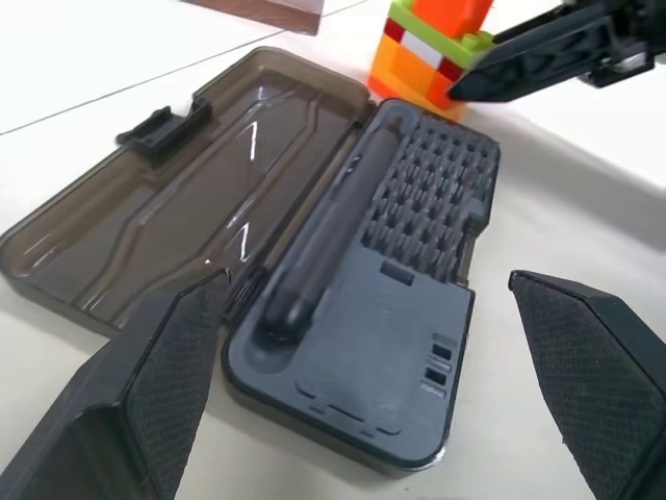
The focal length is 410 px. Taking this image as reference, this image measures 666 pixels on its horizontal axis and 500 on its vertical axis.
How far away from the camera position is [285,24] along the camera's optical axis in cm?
31.5

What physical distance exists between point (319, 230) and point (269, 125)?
0.318 feet

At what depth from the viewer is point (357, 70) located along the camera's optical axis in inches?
11.92

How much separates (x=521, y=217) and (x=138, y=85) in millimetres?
232

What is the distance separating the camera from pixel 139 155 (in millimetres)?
195

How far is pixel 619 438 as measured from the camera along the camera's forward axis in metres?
0.064

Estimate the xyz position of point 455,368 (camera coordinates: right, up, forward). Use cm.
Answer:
(4.4, -4.2, 14.7)

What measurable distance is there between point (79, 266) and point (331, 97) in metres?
0.179

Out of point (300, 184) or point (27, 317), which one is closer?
point (27, 317)

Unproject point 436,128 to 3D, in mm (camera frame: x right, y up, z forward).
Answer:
(61, 72, 243)

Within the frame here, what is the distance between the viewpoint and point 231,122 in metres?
0.228

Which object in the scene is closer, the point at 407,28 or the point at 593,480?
the point at 593,480

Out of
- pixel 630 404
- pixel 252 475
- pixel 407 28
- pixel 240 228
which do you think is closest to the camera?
pixel 630 404

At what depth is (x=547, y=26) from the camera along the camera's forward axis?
0.193 m

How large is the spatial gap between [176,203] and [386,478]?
140 mm

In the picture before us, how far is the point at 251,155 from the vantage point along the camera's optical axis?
8.48 inches

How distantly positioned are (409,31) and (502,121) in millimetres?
102

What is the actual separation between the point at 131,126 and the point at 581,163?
29.0cm

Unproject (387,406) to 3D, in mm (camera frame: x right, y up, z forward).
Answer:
(18, -51, 133)

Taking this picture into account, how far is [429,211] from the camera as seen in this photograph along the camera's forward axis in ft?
0.641

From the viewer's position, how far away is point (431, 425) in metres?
0.132

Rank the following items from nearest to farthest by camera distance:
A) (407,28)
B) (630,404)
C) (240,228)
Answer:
(630,404) → (240,228) → (407,28)

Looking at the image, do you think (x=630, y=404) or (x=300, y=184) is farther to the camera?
(x=300, y=184)
